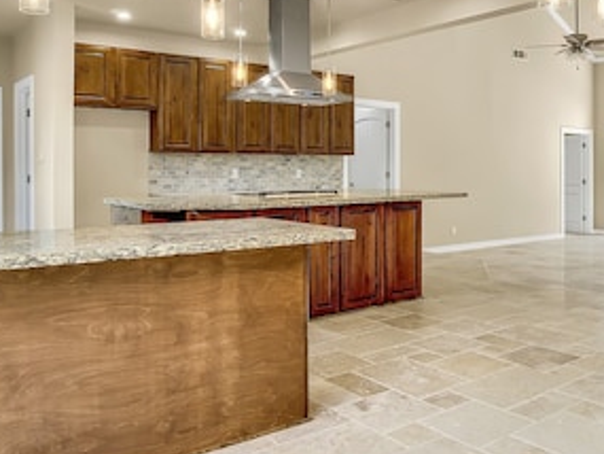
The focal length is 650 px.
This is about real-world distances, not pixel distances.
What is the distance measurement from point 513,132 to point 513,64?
1.03 meters

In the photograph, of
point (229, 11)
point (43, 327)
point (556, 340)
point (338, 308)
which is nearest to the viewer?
point (43, 327)

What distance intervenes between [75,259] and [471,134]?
289 inches

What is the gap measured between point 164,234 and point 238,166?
517cm

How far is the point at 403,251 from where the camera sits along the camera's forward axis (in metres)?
5.37

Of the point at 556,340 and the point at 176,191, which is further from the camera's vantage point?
the point at 176,191

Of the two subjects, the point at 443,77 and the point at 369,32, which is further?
the point at 443,77

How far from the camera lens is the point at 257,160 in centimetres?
791

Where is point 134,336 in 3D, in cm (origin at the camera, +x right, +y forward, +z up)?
(-57, 260, -38)

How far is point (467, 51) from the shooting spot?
28.5ft

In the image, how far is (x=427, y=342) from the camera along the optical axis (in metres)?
4.13

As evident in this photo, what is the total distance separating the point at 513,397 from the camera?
121 inches

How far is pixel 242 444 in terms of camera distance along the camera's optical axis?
2821mm

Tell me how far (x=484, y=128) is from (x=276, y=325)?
6849 mm

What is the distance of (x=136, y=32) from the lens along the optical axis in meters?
7.62

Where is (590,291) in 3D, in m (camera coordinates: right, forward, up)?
(2.56, 5.50, -0.59)

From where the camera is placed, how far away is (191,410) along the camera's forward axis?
2744 millimetres

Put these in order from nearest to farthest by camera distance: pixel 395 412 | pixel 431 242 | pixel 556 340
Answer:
pixel 395 412
pixel 556 340
pixel 431 242

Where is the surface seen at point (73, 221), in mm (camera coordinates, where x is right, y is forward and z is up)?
(-2140, 7006, 95)

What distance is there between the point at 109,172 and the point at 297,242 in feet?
16.8

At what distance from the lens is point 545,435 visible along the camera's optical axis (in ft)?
8.64

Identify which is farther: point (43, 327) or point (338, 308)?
point (338, 308)

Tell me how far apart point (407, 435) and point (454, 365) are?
0.95 m
